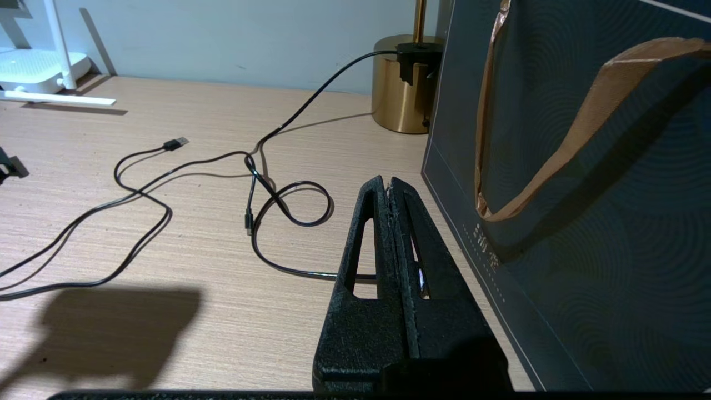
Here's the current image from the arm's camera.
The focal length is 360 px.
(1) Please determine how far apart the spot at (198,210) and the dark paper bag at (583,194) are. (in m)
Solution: 0.376
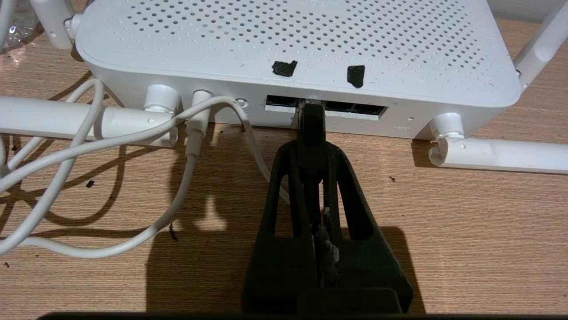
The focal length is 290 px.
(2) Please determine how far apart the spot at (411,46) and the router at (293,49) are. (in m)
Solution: 0.057
